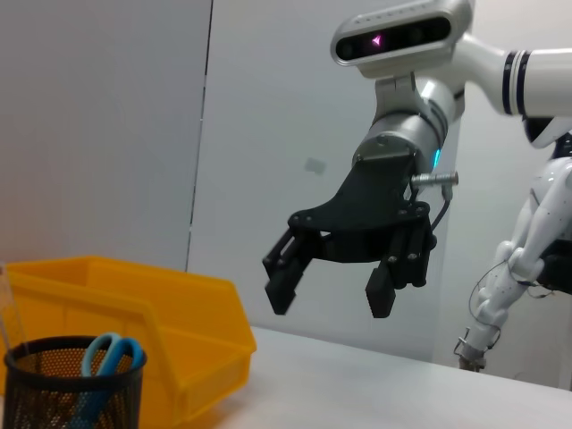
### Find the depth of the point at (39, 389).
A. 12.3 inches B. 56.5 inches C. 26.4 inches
A

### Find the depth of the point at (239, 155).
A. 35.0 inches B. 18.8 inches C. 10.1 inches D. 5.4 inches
A

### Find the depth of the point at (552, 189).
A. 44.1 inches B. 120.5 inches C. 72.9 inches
C

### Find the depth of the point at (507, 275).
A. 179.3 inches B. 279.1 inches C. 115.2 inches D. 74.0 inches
D

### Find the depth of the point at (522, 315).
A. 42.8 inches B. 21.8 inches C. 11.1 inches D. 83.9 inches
D

